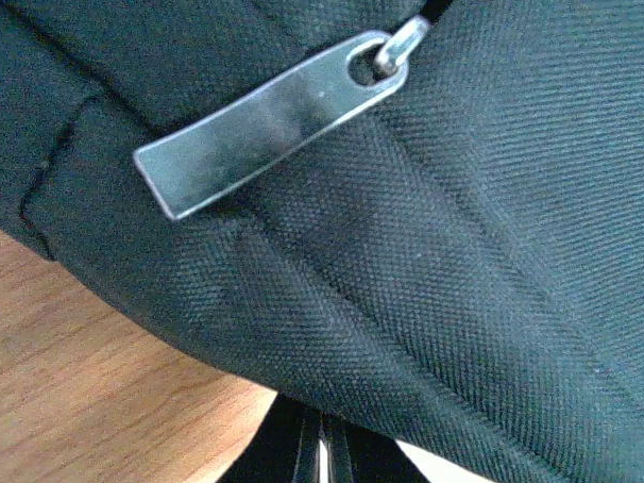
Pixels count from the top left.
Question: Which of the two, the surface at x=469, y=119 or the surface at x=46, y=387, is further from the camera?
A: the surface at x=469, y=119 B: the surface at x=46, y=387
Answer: B

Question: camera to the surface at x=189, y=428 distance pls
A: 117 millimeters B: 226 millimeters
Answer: A

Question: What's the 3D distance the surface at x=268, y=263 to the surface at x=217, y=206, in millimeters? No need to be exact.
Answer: 14 millimeters

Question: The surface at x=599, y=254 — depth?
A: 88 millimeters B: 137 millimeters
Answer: A

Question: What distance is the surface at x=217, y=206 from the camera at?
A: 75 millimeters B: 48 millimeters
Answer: A

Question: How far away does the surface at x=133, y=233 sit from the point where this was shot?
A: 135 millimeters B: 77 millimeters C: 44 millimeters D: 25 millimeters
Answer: B

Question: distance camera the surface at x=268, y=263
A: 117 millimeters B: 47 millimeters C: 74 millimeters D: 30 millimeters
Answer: C

